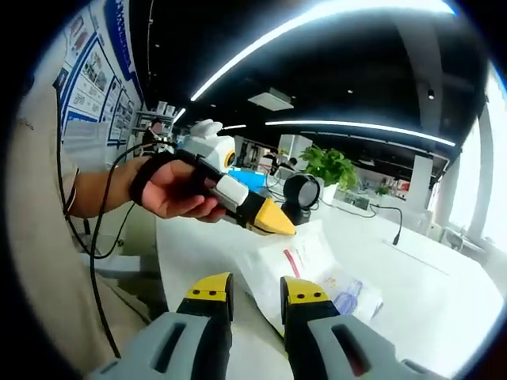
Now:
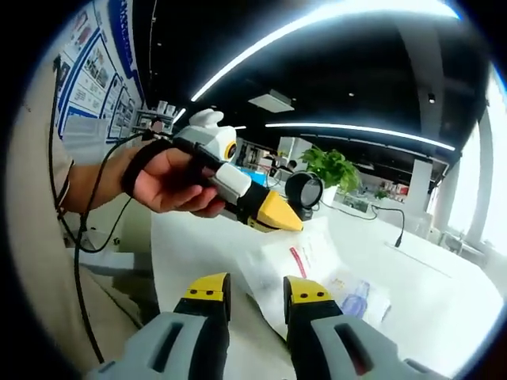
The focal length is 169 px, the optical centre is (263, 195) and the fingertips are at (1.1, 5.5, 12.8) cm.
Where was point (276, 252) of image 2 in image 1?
[271, 254]
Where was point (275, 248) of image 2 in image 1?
[270, 250]
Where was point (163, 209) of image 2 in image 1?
[169, 215]
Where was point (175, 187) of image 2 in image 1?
[179, 195]
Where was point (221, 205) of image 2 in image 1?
[222, 212]
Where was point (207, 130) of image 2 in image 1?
[207, 141]
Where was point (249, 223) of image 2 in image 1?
[247, 227]
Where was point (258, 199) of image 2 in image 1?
[255, 208]
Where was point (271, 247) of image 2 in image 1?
[266, 249]
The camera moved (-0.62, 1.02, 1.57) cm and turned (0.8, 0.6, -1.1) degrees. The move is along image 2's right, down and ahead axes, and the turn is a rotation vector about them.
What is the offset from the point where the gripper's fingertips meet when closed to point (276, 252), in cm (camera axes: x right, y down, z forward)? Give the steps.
In image 1: (271, 254)
Lens distortion: small
With the camera's turn undone = (271, 254) rotated by (-0.8, -0.6, 1.1) degrees = (268, 257)
Disparity in x = 268 - 276 = -8 px, too small to triangulate
Depth ≈ 14.7 cm
Right of the camera ≈ 1.2 cm
Down from the camera ≈ 5.2 cm
From the fingertips = (right, down, depth) - fingertips = (1.2, 5.2, 14.7) - (1.1, 5.5, 12.8) = (0.1, -0.3, 1.9) cm
Would the fingertips close on that exact spot? no
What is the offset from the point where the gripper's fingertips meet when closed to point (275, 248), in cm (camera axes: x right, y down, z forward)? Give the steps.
In image 1: (270, 250)
Lens distortion: small
With the camera's turn undone = (270, 250) rotated by (-0.8, -0.6, 1.1) degrees = (267, 253)
Disparity in x = 267 - 275 = -8 px, too small to triangulate
Depth ≈ 14.9 cm
Right of the camera = (x - centre x) * depth / focal length = (275 - 263) * 14.9 / 169 = 1.1 cm
Down from the camera = (y - centre y) * depth / focal length = (248 - 195) * 14.9 / 169 = 4.7 cm
From the fingertips = (right, down, depth) - fingertips = (1.1, 4.7, 14.9) - (1.1, 5.5, 12.8) = (0.0, -0.8, 2.1) cm
Would the fingertips close on that exact spot? no
